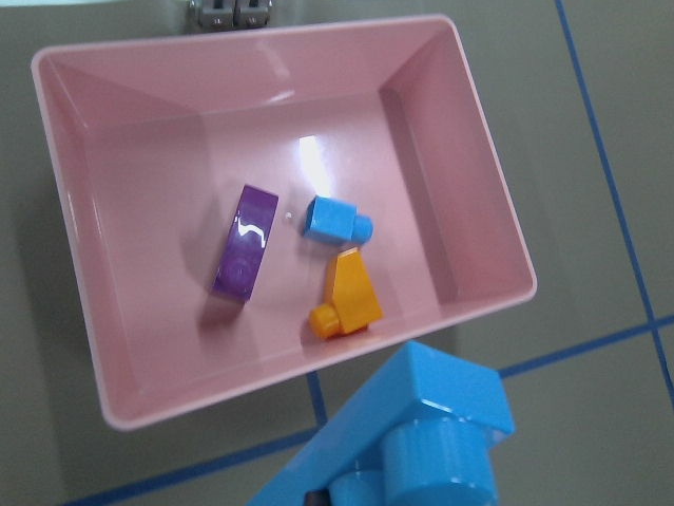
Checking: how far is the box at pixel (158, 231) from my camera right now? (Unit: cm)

Looks like 41.4 cm.

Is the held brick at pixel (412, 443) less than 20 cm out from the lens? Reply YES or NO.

YES.

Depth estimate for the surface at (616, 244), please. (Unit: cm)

55.8 cm or so.

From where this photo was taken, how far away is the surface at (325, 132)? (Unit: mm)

The depth is 476 mm.

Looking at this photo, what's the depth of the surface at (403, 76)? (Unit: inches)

It's roughly 19.2 in from the lens.

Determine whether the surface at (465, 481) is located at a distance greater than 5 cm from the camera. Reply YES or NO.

YES.

